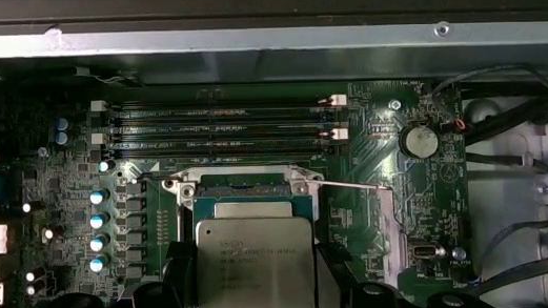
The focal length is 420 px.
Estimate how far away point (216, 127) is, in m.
0.267
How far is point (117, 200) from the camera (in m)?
0.265
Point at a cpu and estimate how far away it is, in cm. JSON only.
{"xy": [254, 270], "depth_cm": 15.1}
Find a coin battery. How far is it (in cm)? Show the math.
Pixel: (419, 143)
Endpoints: (400, 141), (438, 141)
Apparent span = 438 - 400 = 38 px
Physical span ≈ 2.3 cm
Distance = focal length × physical span / apparent span = 420 × 2.3 / 38 = 25.4 cm
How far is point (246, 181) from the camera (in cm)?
26.3
